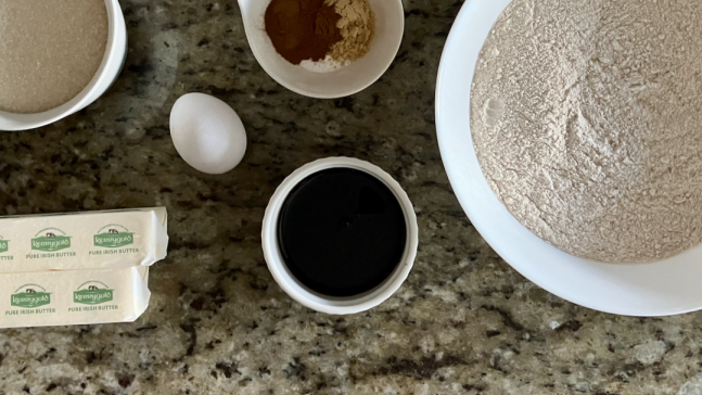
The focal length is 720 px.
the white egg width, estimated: 4.2 cm
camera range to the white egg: 42.7 cm
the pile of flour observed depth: 43.1 cm
